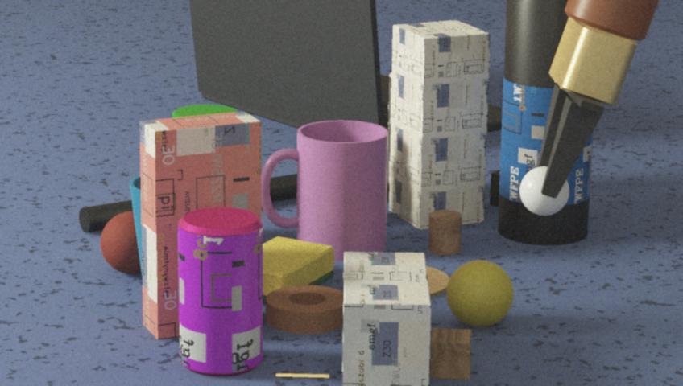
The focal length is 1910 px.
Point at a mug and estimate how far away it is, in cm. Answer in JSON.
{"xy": [337, 186], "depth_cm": 175.7}
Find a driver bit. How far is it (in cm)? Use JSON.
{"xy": [302, 375], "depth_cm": 149.6}
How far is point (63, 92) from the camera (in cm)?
240.5
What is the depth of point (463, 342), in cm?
149.0
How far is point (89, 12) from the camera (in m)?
2.909
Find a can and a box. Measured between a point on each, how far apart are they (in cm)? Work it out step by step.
Can: pixel (221, 291), depth ≈ 147.4 cm
Box: pixel (386, 319), depth ≈ 144.0 cm
Gap across the image ≈ 12.8 cm
Depth gap = 147.4 - 144.0 = 3.4 cm
Straight-line distance = √(gap across the image² + depth gap²) = √(12.8² + 3.4²) = 13.2 cm
